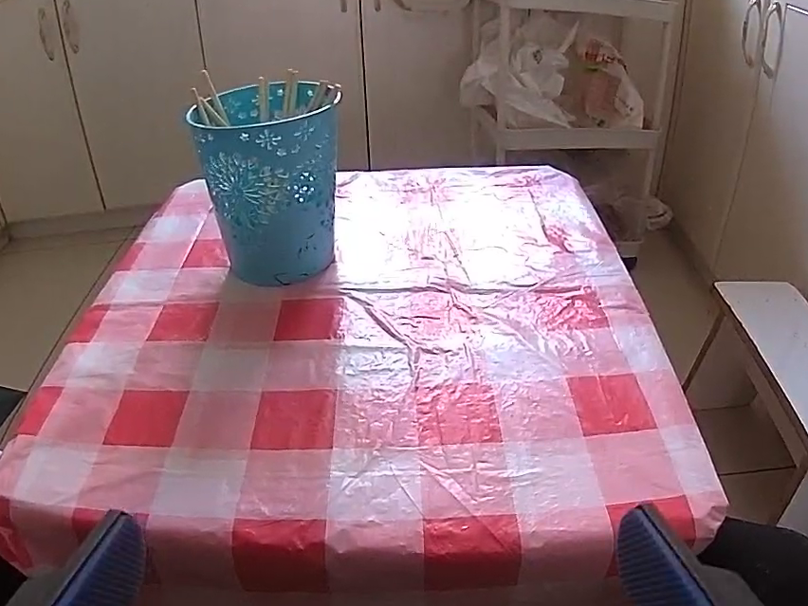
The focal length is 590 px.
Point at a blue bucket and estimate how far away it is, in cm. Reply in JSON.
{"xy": [269, 184], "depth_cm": 44.9}
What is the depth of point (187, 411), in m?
0.405
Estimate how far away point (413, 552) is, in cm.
31.3
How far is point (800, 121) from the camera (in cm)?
72.0
